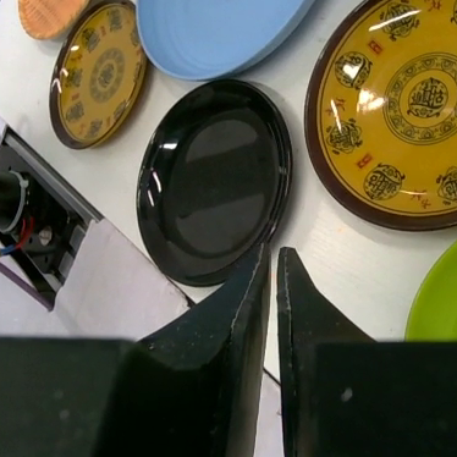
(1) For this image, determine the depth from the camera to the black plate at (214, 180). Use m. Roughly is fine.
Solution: Roughly 0.36 metres.
